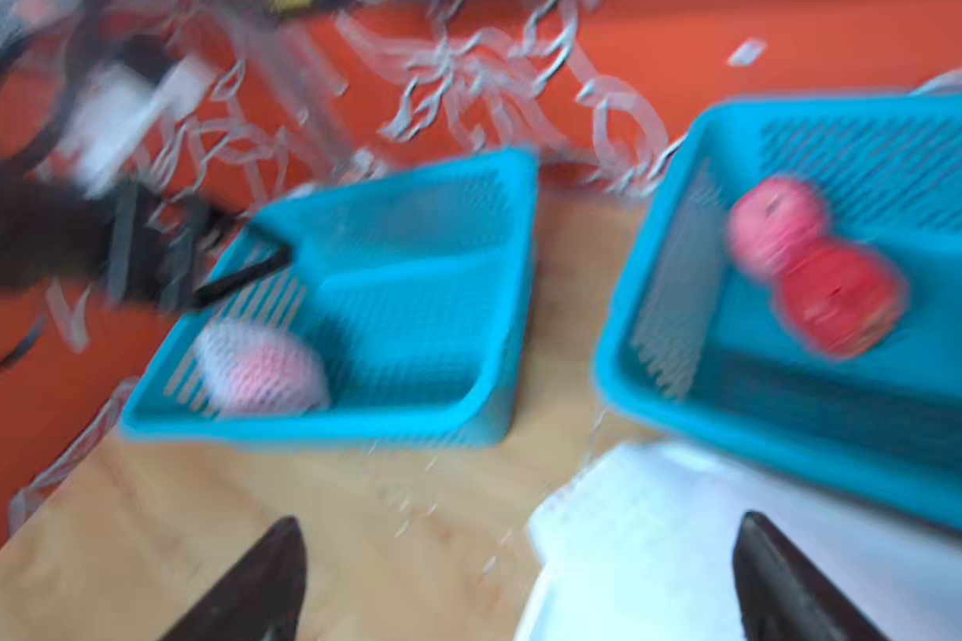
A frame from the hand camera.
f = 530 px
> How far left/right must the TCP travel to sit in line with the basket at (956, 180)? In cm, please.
29.8 to the right
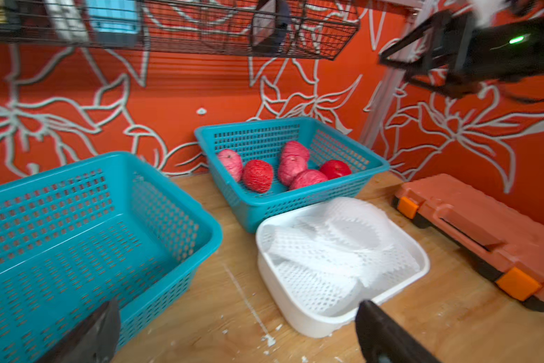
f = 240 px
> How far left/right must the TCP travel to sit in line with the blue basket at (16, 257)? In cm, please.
31.5 to the left
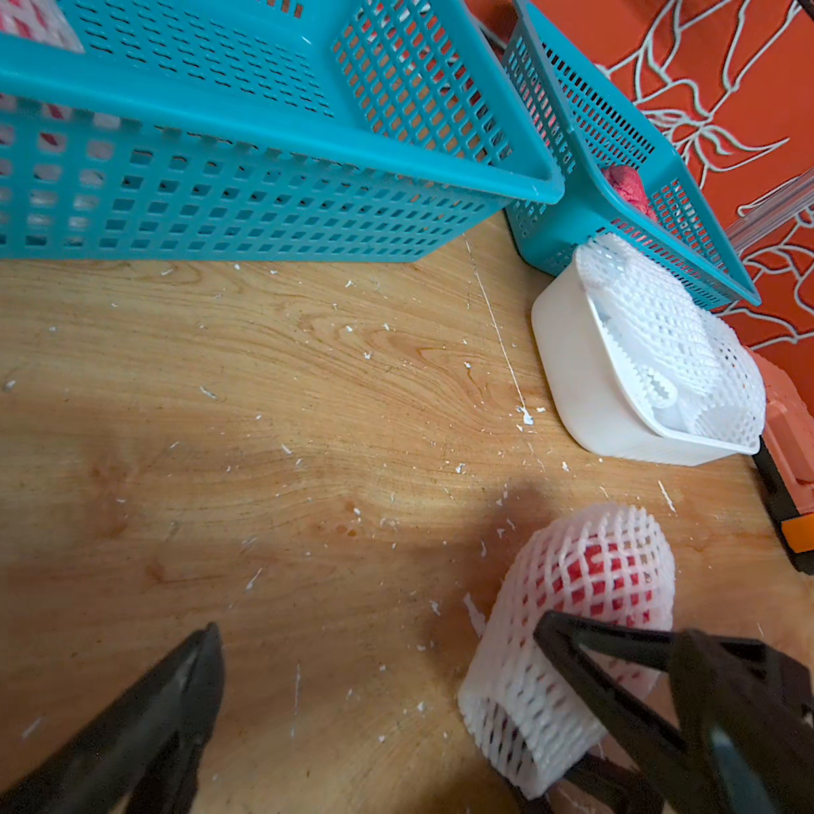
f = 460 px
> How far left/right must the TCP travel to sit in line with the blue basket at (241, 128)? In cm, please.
5.7 to the left
